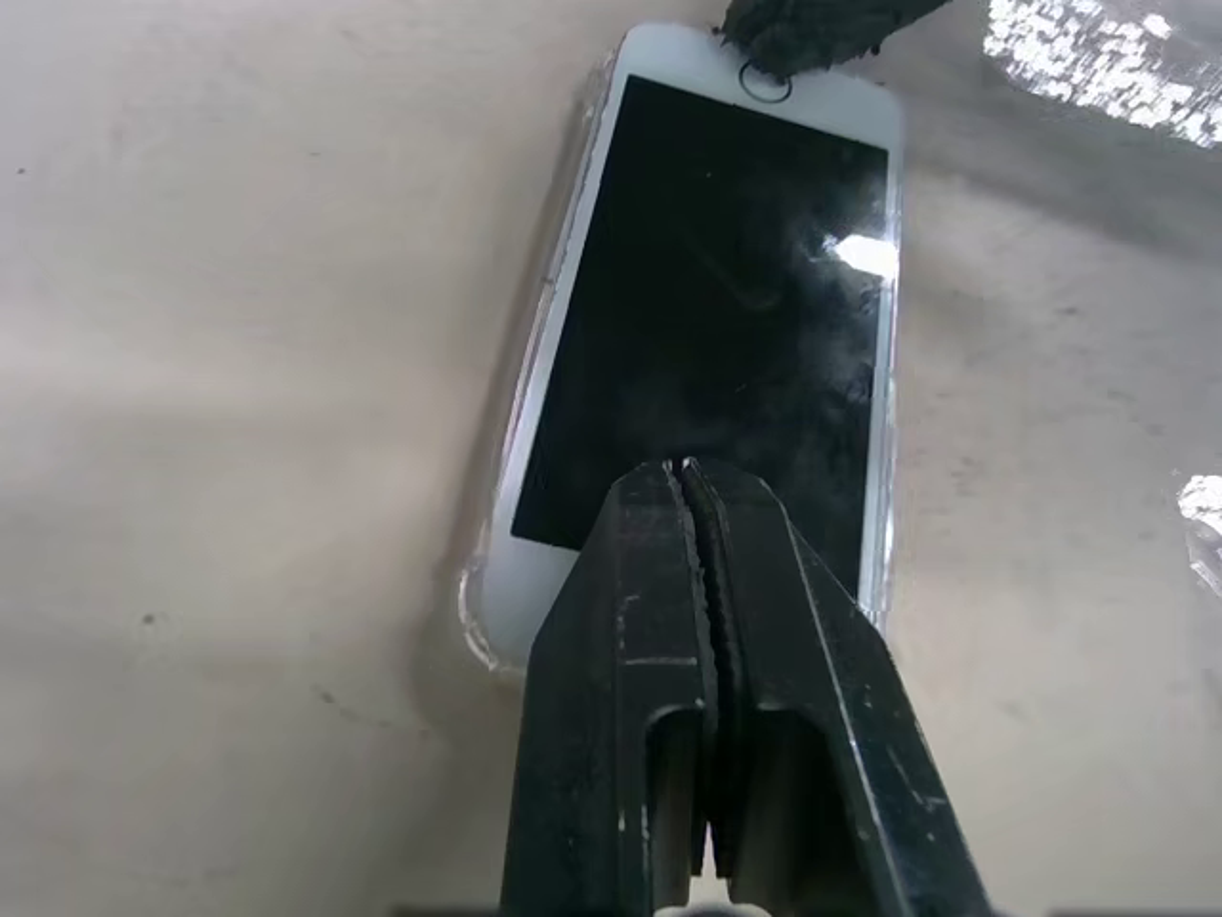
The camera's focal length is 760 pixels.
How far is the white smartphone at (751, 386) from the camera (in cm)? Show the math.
True span ≈ 5.7 cm
Endpoints: (534, 328), (890, 423)
Span in the image = sqrt((890 - 534)^2 + (423 - 328)^2) = 368 px
Distance = focal length * true span / span in the image = 760 * 5.7 / 368 = 11.8 cm
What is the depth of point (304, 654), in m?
0.098
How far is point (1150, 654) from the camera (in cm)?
12.0
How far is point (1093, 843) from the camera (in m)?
0.106
